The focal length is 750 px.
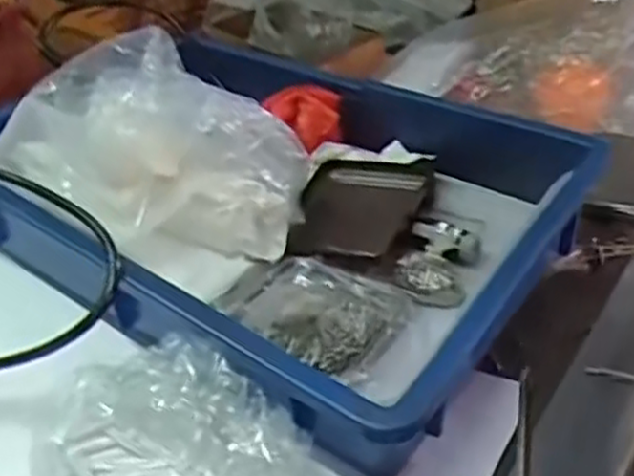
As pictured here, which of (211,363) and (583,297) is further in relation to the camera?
(583,297)

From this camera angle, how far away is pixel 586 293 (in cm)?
52.3

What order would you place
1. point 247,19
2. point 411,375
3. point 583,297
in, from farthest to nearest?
1. point 247,19
2. point 583,297
3. point 411,375

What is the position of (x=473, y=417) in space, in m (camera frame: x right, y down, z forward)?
(0.090, 0.104, 0.431)

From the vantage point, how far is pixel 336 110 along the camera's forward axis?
25.83 inches

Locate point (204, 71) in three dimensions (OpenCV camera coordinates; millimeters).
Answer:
(-110, -163, 730)

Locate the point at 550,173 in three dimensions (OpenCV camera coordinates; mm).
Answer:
(173, -48, 547)

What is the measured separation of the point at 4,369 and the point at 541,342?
0.341 m

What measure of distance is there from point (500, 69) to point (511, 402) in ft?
1.101

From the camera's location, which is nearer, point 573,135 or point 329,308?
point 329,308

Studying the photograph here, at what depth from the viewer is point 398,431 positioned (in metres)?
0.352

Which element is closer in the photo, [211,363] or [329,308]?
[211,363]

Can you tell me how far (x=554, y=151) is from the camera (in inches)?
21.34

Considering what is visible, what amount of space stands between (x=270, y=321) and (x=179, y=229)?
10.4 centimetres

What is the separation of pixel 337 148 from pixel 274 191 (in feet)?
0.401

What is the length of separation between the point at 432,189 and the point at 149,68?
233mm

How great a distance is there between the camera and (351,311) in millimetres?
479

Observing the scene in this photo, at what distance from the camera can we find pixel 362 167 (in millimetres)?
608

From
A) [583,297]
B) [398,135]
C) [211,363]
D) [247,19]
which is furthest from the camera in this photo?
[247,19]

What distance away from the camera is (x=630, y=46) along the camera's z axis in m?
0.563

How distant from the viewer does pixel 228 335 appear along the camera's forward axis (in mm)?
397

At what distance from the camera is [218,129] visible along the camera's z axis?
51.4 centimetres
